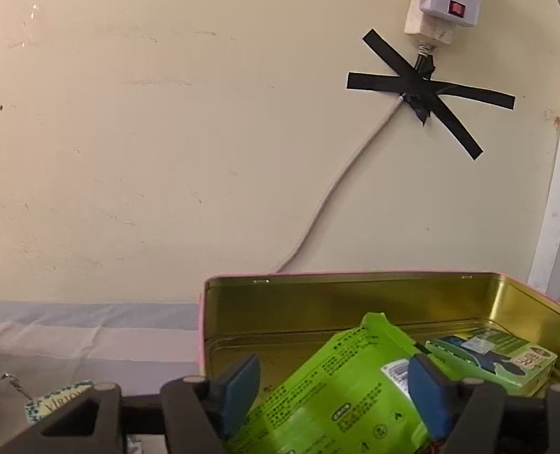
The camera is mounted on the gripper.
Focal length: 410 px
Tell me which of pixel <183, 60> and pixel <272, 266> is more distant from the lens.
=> pixel <272, 266>
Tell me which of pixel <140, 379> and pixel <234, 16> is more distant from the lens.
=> pixel <234, 16>
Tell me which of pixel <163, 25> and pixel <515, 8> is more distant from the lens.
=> pixel <515, 8>
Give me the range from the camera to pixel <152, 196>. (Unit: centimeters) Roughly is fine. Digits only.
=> 40
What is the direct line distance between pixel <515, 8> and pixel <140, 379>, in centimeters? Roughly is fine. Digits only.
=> 60
